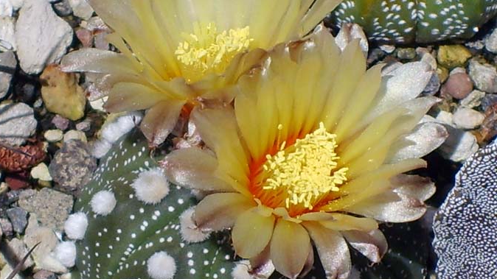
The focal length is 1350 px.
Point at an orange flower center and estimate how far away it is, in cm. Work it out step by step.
Location: (299, 173)
Endpoints: (259, 199), (336, 146)
Size in the image = sqrt((336 - 259)**2 + (199 - 146)**2) = 93 px
Actual size ~ 2.0 cm
Distance = focal length * actual size / size in the image = 1350 * 2.0 / 93 = 29.0 cm
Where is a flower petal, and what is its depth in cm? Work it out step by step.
Location: (194, 169)
Endpoints: (165, 157), (231, 188)
Size in the image = sqrt((231 - 165)**2 + (188 - 157)**2) = 73 px
Actual size ~ 1.4 cm
Distance = focal length * actual size / size in the image = 1350 * 1.4 / 73 = 25.9 cm
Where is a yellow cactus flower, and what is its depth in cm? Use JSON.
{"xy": [200, 23], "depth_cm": 29.9}
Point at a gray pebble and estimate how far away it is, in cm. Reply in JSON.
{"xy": [7, 122], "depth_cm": 36.5}
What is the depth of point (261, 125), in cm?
27.9
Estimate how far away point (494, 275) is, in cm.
33.4
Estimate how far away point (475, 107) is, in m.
0.378
